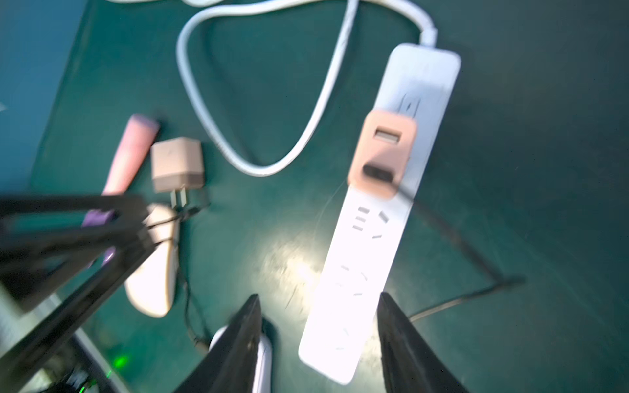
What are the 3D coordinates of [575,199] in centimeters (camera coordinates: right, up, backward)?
(17.4, -0.2, -14.8)

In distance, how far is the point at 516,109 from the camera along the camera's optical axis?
153 mm

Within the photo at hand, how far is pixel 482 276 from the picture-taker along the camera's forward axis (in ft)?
0.544

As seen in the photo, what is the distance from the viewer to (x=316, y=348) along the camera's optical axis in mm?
175

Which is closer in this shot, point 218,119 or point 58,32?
point 218,119

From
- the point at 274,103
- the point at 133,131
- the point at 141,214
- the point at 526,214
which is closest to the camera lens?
the point at 141,214

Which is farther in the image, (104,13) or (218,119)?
(104,13)

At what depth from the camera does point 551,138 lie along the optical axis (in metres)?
0.149

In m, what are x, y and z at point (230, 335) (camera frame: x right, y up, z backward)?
(-0.029, -0.045, -0.080)

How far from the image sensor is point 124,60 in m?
0.256

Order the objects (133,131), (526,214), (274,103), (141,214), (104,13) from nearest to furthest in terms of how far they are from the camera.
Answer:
1. (141,214)
2. (526,214)
3. (274,103)
4. (133,131)
5. (104,13)

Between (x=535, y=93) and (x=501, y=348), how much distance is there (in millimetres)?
171

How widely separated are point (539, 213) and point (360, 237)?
0.406 ft

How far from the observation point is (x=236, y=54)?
0.696ft

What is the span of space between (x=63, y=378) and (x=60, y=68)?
1.202ft

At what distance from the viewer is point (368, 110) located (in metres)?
0.181

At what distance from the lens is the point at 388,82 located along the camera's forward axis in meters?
0.148

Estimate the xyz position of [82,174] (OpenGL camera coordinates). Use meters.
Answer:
(-0.302, 0.027, -0.285)

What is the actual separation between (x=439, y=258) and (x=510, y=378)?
0.089 m

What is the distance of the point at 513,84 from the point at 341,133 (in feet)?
0.409

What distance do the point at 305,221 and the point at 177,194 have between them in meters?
0.144

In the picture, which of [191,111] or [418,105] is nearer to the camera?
[418,105]

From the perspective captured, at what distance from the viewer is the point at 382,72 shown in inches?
6.92
